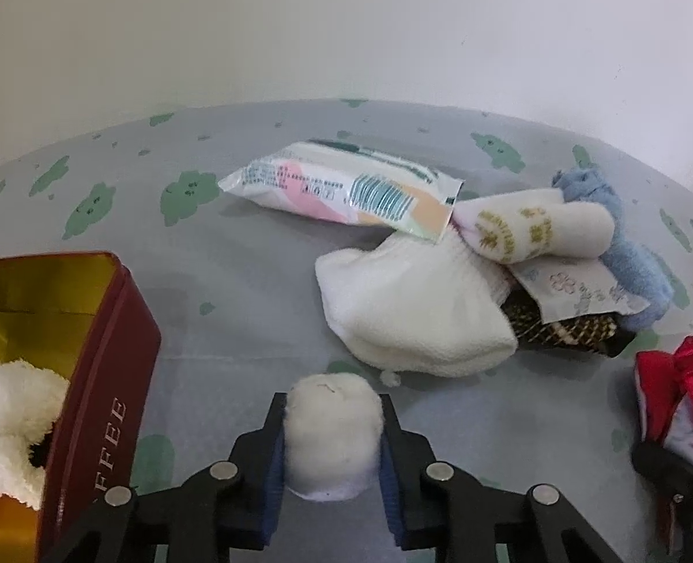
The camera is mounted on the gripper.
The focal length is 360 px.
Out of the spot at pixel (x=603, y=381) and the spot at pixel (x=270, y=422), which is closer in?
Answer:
The spot at pixel (x=270, y=422).
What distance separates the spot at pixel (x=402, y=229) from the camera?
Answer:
170 mm.
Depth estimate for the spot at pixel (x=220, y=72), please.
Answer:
310 mm.
